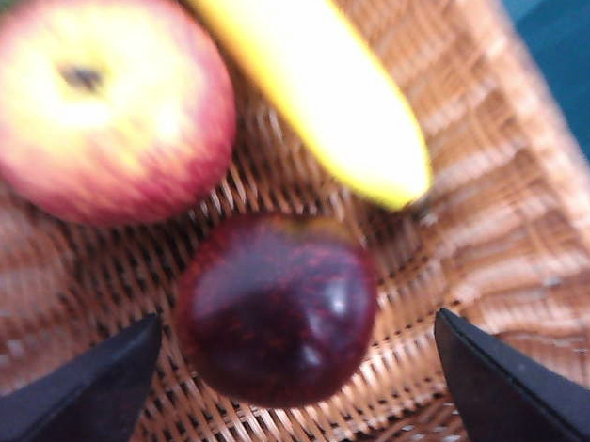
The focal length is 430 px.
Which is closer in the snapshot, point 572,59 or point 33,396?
point 33,396

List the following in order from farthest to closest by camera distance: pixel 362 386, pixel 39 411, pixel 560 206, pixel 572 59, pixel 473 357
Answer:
pixel 572 59 > pixel 362 386 > pixel 560 206 > pixel 473 357 > pixel 39 411

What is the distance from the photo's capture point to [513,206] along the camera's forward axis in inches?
5.40

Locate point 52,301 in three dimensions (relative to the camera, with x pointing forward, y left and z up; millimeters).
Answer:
(147, 83, -27)

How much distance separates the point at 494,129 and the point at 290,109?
65mm

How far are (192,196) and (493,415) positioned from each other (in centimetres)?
9.3

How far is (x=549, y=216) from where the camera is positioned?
0.13m

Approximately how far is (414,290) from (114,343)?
0.11 meters

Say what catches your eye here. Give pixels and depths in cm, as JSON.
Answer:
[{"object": "banana", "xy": [321, 98], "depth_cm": 13.4}, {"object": "red-yellow apple", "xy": [105, 103], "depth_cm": 10.4}, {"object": "basket", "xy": [481, 211], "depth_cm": 14.7}]

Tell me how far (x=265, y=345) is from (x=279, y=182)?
3.17 inches

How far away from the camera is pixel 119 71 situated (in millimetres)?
105

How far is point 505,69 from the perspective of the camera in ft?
0.42

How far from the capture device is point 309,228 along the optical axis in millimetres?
116

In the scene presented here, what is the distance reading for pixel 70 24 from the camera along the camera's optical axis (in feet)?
0.35

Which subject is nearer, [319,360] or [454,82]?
[319,360]

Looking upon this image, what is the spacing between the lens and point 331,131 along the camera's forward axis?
134mm

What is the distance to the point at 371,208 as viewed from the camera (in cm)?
17.4

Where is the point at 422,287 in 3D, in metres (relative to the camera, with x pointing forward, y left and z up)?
(0.172, -0.052, -0.027)
